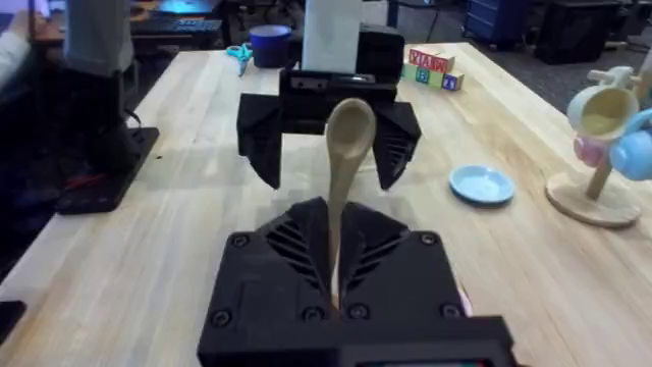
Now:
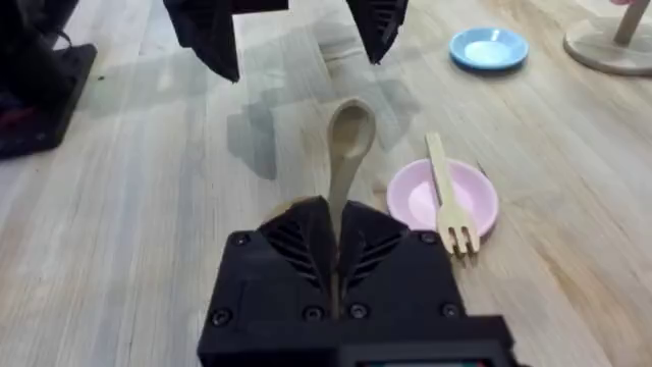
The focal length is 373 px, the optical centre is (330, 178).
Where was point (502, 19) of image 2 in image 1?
[497, 161]
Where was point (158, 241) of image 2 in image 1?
[184, 306]
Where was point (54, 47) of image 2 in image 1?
[127, 126]
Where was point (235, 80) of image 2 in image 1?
[276, 186]
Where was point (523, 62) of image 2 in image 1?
[509, 201]
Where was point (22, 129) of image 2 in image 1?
[89, 192]
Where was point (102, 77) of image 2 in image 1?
[160, 157]
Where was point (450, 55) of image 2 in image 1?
[449, 185]
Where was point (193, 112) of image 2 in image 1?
[229, 199]
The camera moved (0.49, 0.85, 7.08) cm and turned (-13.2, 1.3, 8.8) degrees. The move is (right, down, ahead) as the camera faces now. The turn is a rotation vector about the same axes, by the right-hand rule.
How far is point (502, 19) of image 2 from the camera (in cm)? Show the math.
In image 1: (497, 161)
Lens distortion: small
Corrected for the turn = (497, 161) rotated by (13.2, -1.3, -8.8) degrees = (483, 47)
Parallax in y = 47 - 19 = 28 px
Pixels from centre = 47 - 178 = -131 px
Depth = (focal length × move down - pixels from centre × move ahead) / parallax = (373 × 0.85 - (-131) × 7.08) / 28 = (317.05 - (-927.48)) / 28 = 1244.53 / 28 = 44.4 cm
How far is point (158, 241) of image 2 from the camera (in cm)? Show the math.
In image 1: (184, 306)
Lens distortion: small
Corrected for the turn = (184, 306) rotated by (13.2, -1.3, -8.8) degrees = (197, 237)
Parallax in x = 197 - 158 = 39 px
Pixels from centre = 197 - 330 = -133 px
Depth = (focal length × move right - pixels from centre × move ahead) / parallax = (373 × 0.49 - (-133) × 7.08) / 39 = (182.77 - (-941.64)) / 39 = 1124.41 / 39 = 28.8 cm
